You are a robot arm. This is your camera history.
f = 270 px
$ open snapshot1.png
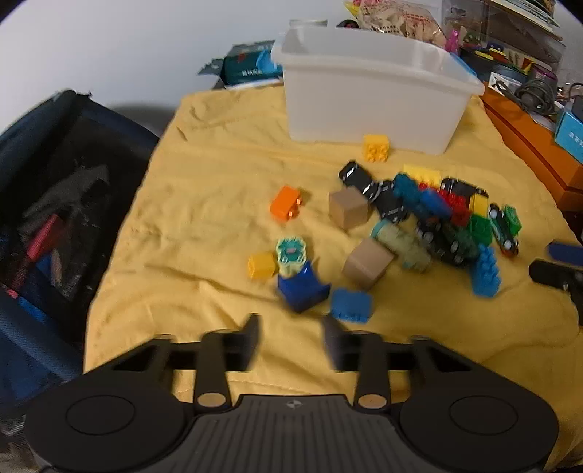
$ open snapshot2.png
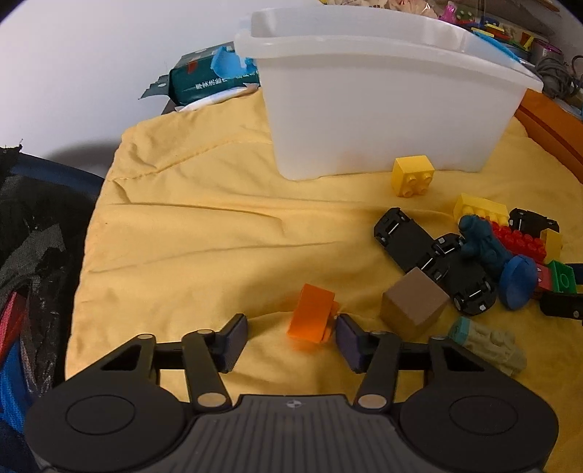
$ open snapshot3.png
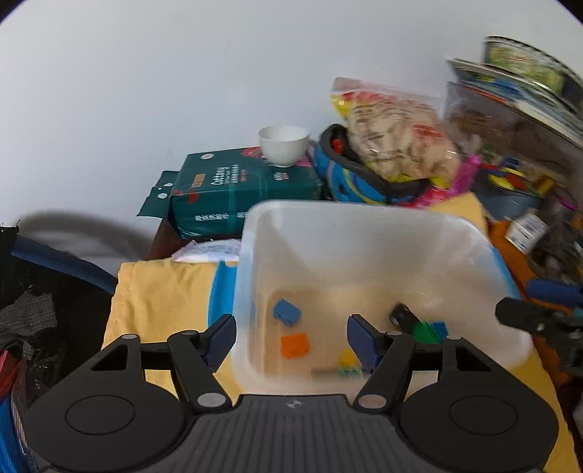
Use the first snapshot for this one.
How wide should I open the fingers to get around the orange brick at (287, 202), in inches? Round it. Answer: Width-wise, the orange brick at (287, 202) comes in at 1 inch.
